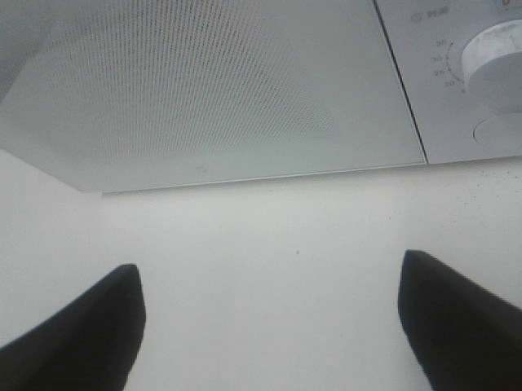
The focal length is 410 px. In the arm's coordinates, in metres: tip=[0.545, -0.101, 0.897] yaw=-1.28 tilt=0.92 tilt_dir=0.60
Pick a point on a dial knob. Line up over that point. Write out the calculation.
Dial knob: pixel (492, 56)
Where the gripper would land: (353, 347)
Gap right in the image: about 0.090 m
Gap up in the image: about 0.101 m
Image right, in the arm's axes = (cos(yaw), sin(yaw)) = (cos(-1.28), sin(-1.28)) = (0.287, -0.958)
Image up, in the arm's axes = (-sin(yaw), cos(yaw)) = (0.958, 0.287)
Move = gap right * image right + gap up * image up = 0.090 * (0.287, -0.958) + 0.101 * (0.958, 0.287) = (0.123, -0.057) m
New position = tip + move = (0.545, -0.101) + (0.123, -0.057) = (0.668, -0.158) m
Length of the move = sqrt(0.123^2 + (-0.057)^2) = 0.136 m
Already lined up (within 0.02 m)? 0.136 >= 0.02, so no
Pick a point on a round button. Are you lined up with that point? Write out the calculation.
Round button: pixel (499, 132)
Where the gripper would land: (353, 347)
Gap right in the image: about 0.099 m
Gap up in the image: about 0.098 m
Image right, in the arm's axes = (cos(yaw), sin(yaw)) = (cos(-1.28), sin(-1.28)) = (0.287, -0.958)
Image up, in the arm's axes = (-sin(yaw), cos(yaw)) = (0.958, 0.287)
Move = gap right * image right + gap up * image up = 0.099 * (0.287, -0.958) + 0.098 * (0.958, 0.287) = (0.122, -0.067) m
New position = tip + move = (0.545, -0.101) + (0.122, -0.067) = (0.667, -0.168) m
Length of the move = sqrt(0.122^2 + (-0.067)^2) = 0.139 m
Lined up (within 0.02 m)? 0.139 >= 0.02, so no
